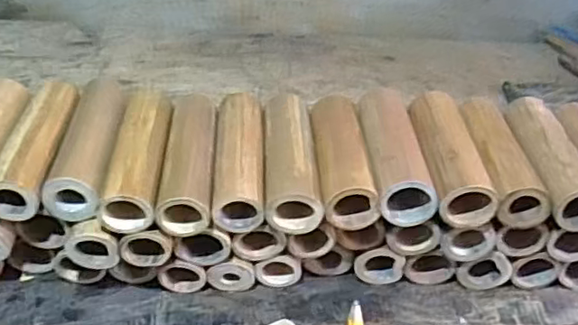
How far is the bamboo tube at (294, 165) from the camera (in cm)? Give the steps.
Edges: (291, 94), (295, 234)
True size ≈ 15.2 cm
Size in pixels = √((295 - 291)² + (234 - 94)²) = 140 px
Focal length ≈ 600 px
Depth = focal length × true size / size in pixels = 600 × 15.2 / 140 = 65.1 cm
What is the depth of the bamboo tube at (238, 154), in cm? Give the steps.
Edges: (238, 93), (237, 233)
True size ≈ 15.2 cm
Size in pixels = √((238 - 237)² + (233 - 93)²) = 140 px
Depth = focal length × true size / size in pixels = 600 × 15.2 / 140 = 65.1 cm
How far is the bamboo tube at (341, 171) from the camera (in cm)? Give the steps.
Edges: (334, 95), (356, 230)
True size ≈ 14.8 cm
Size in pixels = √((356 - 334)² + (230 - 95)²) = 137 px
Depth = focal length × true size / size in pixels = 600 × 14.8 / 137 = 64.8 cm
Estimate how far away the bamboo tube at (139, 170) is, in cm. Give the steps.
Edges: (146, 90), (123, 233)
True size ≈ 15.4 cm
Size in pixels = √((146 - 123)² + (233 - 90)²) = 145 px
Depth = focal length × true size / size in pixels = 600 × 15.4 / 145 = 63.7 cm
